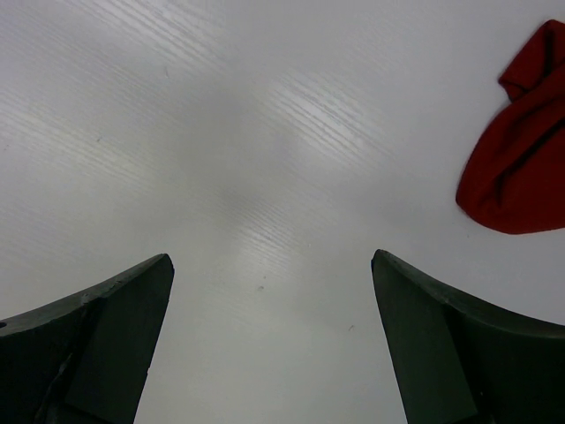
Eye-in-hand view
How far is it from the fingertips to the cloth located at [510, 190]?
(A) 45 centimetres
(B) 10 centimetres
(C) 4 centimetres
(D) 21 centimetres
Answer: (D)
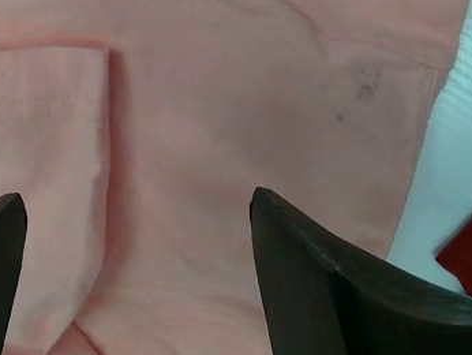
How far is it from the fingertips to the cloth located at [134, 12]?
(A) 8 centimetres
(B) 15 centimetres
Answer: (A)
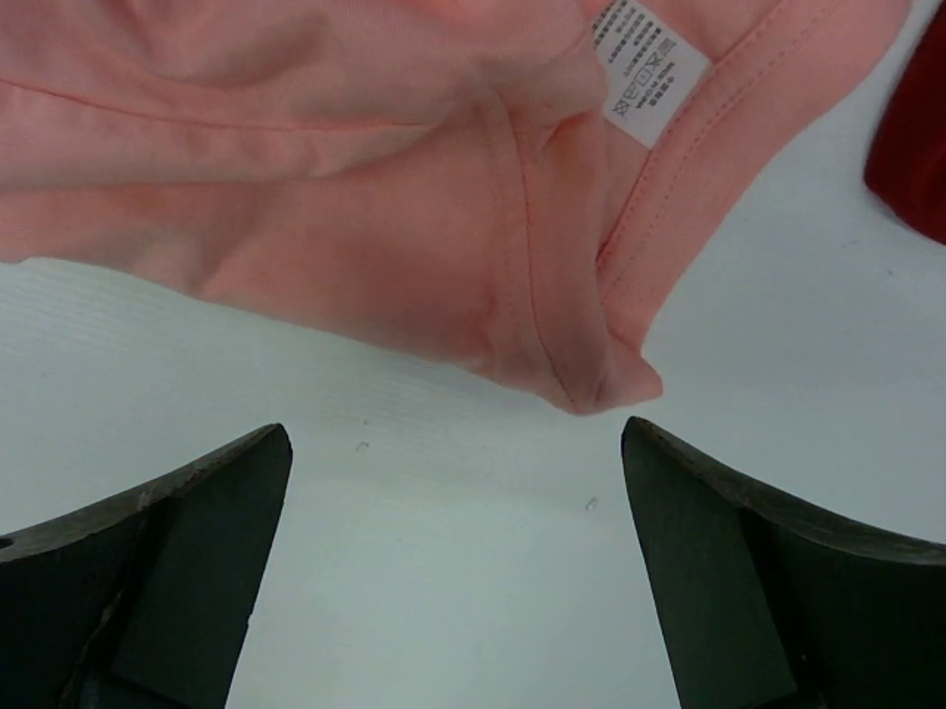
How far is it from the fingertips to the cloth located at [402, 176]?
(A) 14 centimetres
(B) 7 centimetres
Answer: (B)
